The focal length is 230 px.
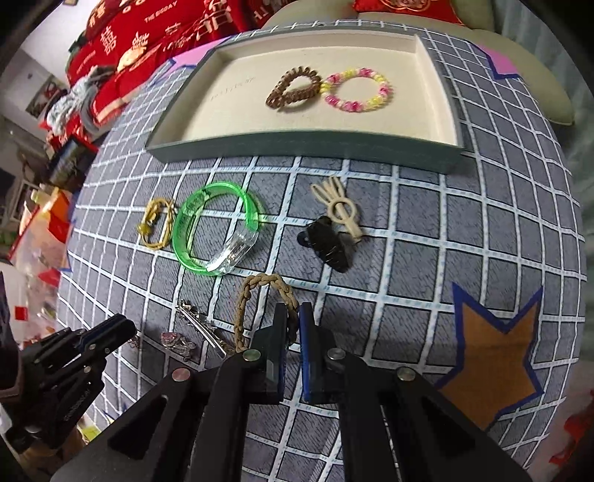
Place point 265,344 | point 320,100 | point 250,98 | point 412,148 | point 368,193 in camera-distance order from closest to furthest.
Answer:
point 265,344, point 412,148, point 368,193, point 320,100, point 250,98

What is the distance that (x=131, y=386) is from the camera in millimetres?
173

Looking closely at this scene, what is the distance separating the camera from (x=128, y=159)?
0.841ft

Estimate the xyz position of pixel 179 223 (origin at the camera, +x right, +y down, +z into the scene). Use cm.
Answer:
(-9.7, -2.6, 18.2)

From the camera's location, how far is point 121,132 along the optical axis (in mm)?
296

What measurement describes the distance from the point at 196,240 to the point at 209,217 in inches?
0.90

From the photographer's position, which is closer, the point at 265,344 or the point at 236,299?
the point at 265,344

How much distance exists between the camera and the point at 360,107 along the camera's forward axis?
0.539ft

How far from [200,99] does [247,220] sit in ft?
0.70

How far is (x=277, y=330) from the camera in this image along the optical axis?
0.10 metres

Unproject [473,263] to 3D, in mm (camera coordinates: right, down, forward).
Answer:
(129, 7, 124)

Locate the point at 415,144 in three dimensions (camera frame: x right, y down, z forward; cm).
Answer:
(8.2, -7.2, 12.2)

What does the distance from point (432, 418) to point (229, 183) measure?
0.19 metres

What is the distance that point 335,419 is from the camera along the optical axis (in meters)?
0.12

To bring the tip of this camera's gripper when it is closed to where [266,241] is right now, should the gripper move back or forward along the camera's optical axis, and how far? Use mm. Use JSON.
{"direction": "forward", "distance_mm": 37}

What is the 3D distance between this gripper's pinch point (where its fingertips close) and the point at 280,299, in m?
0.03

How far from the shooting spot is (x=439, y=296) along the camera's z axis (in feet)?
0.42

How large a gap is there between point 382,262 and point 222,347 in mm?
130

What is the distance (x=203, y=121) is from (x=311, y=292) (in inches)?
8.80

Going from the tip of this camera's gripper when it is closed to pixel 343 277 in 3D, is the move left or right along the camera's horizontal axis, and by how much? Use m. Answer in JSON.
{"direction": "right", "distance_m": 0.033}

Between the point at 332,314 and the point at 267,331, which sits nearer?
the point at 267,331

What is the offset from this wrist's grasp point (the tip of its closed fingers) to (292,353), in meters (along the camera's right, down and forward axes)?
(0.000, 0.031, 0.015)

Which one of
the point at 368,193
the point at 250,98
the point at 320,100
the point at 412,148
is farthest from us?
the point at 250,98

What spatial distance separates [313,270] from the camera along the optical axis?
153 millimetres

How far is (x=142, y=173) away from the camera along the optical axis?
23.3cm

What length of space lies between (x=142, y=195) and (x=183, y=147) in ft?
0.30

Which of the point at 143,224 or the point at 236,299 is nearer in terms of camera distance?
the point at 236,299
